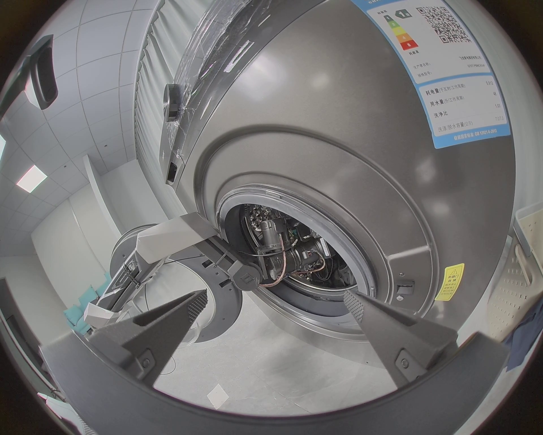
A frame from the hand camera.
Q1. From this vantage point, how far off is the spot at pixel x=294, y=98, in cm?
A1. 8.7

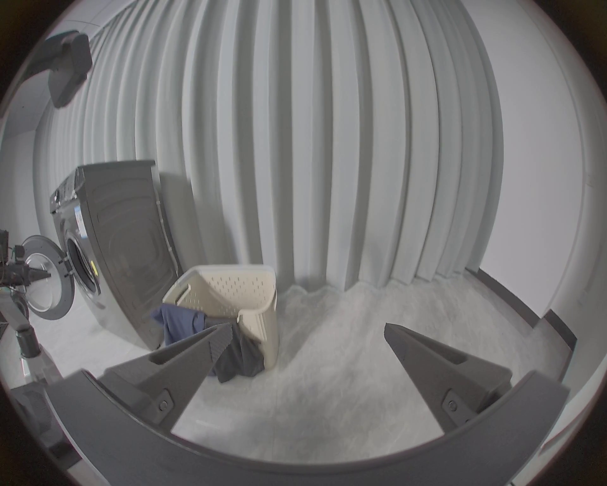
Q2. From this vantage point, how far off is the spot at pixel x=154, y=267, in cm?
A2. 61.0

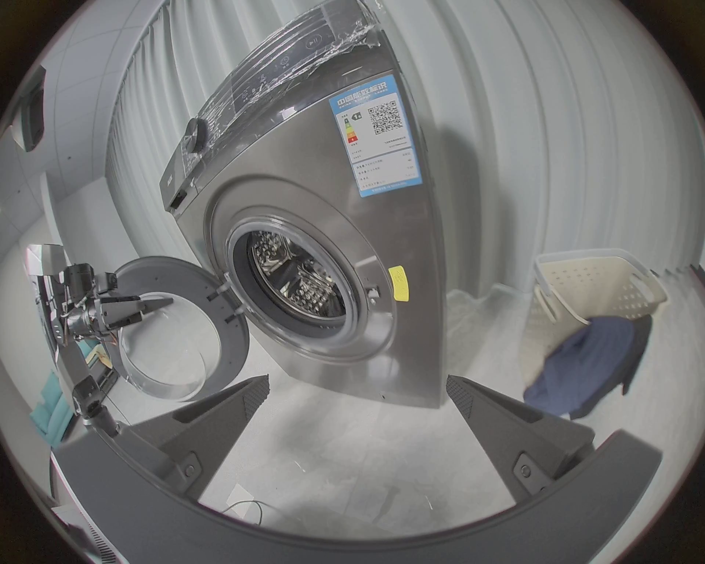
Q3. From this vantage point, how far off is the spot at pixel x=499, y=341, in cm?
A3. 57.1

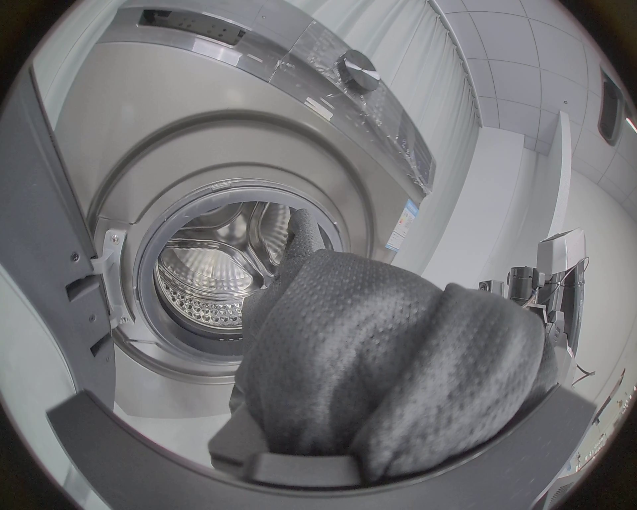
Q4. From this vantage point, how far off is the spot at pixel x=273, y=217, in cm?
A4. 50.4

